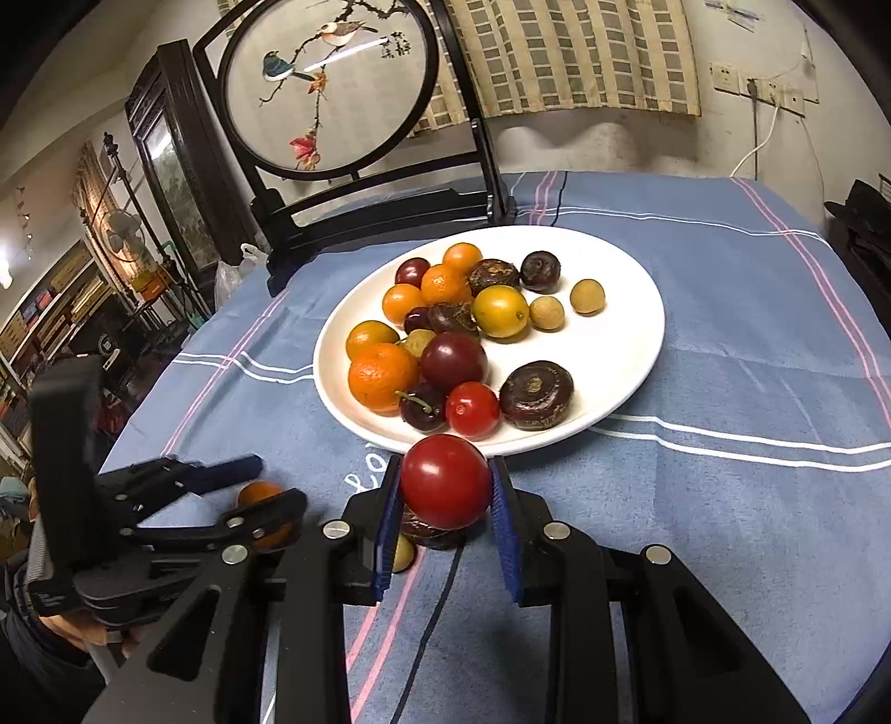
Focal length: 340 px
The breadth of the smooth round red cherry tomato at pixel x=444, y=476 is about 3 cm.
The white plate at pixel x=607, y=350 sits 21 cm from the camera.
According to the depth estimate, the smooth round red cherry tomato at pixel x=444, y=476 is 10 cm from the camera.
